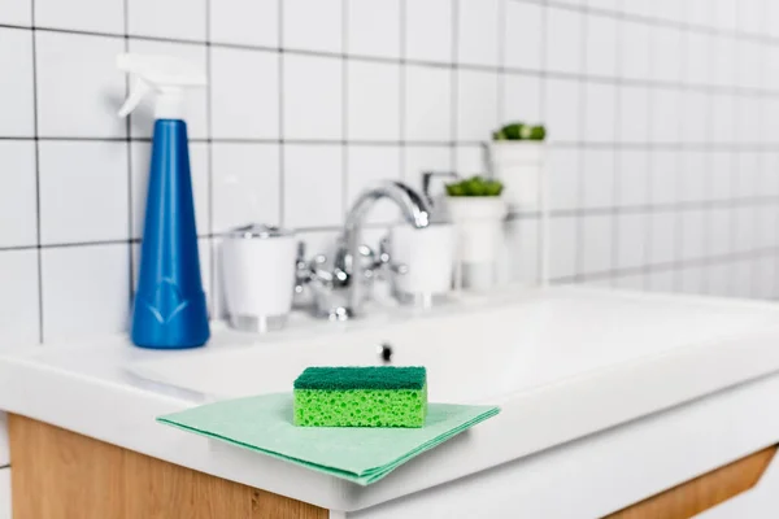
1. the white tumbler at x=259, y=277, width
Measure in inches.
Just about 2.7 in.
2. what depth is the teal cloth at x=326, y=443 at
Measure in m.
1.184 m, roughly.
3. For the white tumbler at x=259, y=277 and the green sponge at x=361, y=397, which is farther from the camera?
The farther one is the white tumbler.
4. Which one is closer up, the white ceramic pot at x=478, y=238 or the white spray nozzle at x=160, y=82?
Should be the white spray nozzle.
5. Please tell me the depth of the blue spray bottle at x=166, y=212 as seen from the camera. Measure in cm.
About 150.7 cm from the camera.
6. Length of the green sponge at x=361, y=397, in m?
Around 0.097 m, longest side.
